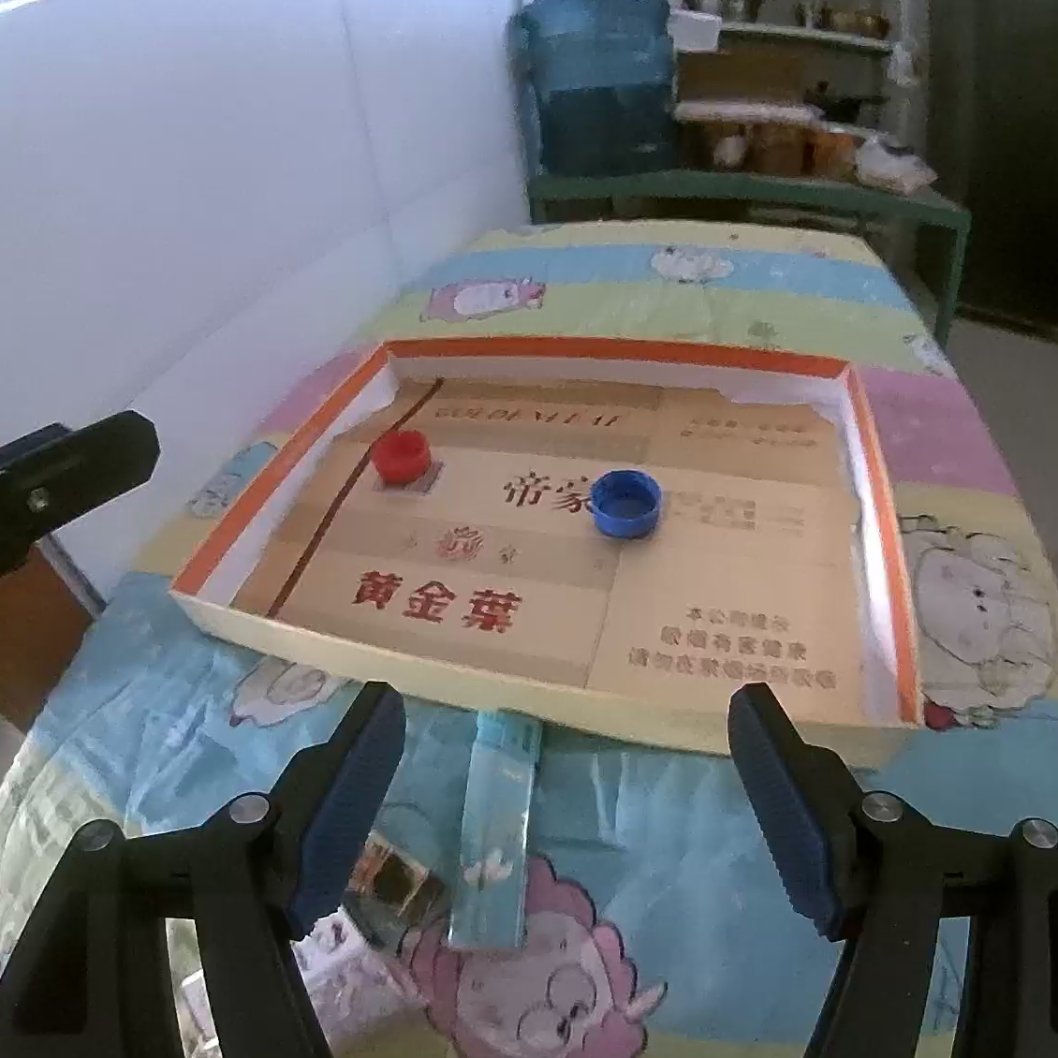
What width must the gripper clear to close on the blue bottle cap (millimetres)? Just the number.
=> 31
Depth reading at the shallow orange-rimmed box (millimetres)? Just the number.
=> 313
